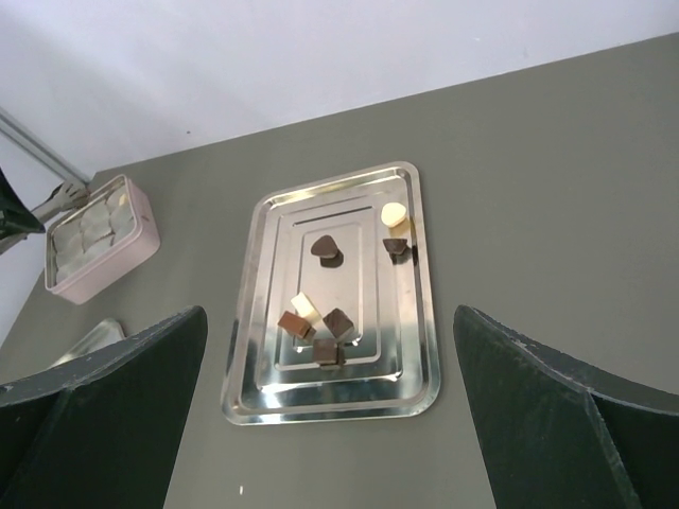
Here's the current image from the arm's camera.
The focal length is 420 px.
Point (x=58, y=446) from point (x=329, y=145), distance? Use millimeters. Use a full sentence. The straight-line distance between point (x=58, y=446) and point (x=329, y=145) is 649 mm.
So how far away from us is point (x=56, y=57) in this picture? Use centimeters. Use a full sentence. The depth of point (x=56, y=57) is 69.2 cm.
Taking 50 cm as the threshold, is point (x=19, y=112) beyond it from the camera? Yes
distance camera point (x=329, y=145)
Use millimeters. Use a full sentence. Relative to the camera, point (x=329, y=145) sits at a depth of 681 mm.
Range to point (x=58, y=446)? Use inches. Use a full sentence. The camera is separated from point (x=58, y=446) by 2.8 in.
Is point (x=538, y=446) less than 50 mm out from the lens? No
